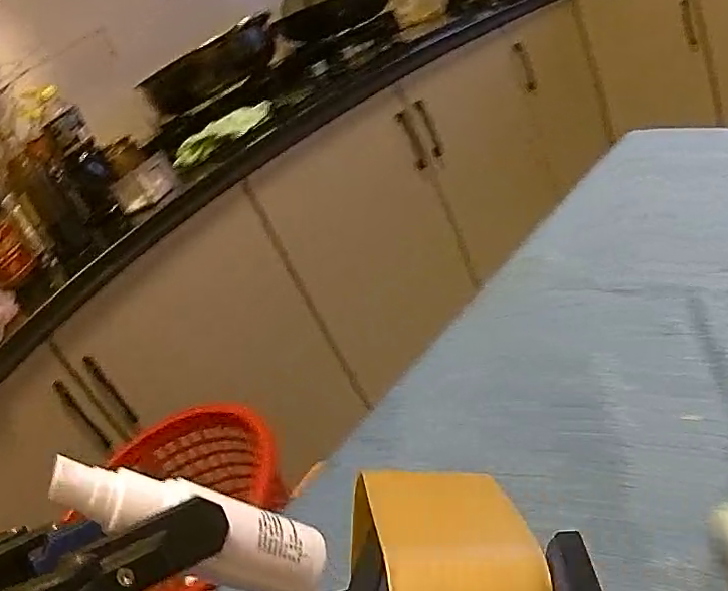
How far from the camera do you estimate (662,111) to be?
1565mm

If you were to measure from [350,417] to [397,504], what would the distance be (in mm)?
1080

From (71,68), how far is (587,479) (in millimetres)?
1393

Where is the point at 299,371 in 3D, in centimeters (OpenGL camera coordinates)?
(-11.6, -13.2, -108.6)

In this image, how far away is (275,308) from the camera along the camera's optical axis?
1044 millimetres

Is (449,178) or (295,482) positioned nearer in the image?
(295,482)

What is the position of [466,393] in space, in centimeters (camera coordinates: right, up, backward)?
(5.8, -5.6, -34.7)

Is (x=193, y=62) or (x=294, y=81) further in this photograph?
(x=294, y=81)

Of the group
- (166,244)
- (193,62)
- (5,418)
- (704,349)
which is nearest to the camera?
(704,349)

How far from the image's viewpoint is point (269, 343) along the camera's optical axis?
3.419ft

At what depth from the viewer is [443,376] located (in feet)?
1.211

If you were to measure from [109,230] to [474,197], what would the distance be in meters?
0.793

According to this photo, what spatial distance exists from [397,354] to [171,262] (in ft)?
1.723

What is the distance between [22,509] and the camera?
76.4 cm

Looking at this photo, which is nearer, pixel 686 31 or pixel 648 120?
pixel 686 31

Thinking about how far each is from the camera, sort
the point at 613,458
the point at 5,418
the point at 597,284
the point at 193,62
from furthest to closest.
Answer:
1. the point at 193,62
2. the point at 5,418
3. the point at 597,284
4. the point at 613,458

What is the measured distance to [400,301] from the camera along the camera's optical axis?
4.065ft

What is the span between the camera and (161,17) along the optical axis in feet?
4.484

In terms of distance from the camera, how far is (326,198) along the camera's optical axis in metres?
1.091

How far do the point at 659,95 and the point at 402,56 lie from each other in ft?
2.739

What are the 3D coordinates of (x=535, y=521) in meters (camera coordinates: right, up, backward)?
(0.075, -0.100, -0.254)

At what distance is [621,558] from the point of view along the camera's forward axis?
0.219 metres

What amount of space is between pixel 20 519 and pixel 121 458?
0.473 m
